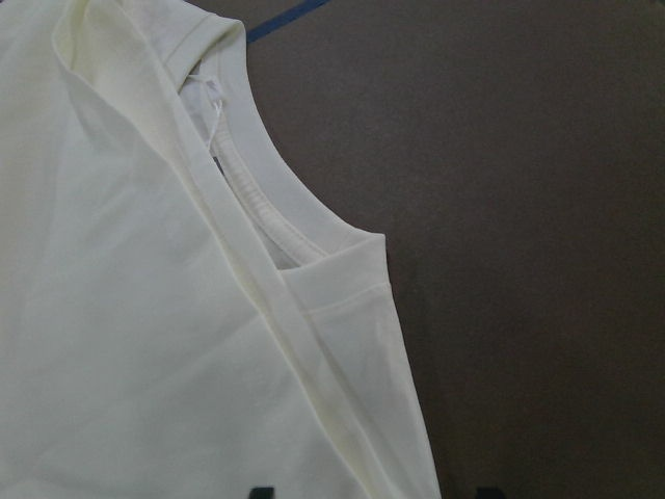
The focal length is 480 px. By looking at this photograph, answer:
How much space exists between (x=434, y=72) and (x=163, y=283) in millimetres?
166

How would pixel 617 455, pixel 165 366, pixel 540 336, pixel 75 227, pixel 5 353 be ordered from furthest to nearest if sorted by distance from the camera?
pixel 75 227
pixel 5 353
pixel 165 366
pixel 540 336
pixel 617 455

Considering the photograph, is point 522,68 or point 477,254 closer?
point 477,254

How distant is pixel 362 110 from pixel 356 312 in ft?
0.347

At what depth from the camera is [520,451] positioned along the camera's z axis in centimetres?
16.1

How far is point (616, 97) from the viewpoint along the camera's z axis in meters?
0.212

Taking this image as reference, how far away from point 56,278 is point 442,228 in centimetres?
18.3

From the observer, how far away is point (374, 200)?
0.216 m

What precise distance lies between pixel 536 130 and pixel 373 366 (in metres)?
0.127

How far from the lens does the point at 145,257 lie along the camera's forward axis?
225 millimetres

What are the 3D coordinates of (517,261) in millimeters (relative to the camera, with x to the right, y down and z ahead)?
(73, 5, 190)

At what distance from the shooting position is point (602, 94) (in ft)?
0.704

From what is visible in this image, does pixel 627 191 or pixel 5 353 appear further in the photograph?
pixel 5 353

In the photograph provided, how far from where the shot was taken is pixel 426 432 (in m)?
0.170

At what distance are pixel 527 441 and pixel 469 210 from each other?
0.301 ft

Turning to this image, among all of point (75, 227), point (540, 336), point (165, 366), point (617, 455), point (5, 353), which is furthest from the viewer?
point (75, 227)

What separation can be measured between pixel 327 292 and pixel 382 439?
60 mm

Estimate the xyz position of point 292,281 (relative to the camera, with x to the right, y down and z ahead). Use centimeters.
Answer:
(-1.7, 1.4, 20.4)

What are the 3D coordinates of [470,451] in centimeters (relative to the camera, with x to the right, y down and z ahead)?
(4.7, 7.0, 16.4)

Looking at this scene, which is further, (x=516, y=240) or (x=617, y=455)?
(x=516, y=240)

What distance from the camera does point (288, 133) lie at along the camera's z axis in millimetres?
243

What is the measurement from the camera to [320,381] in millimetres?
183

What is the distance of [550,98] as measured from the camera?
0.719 feet
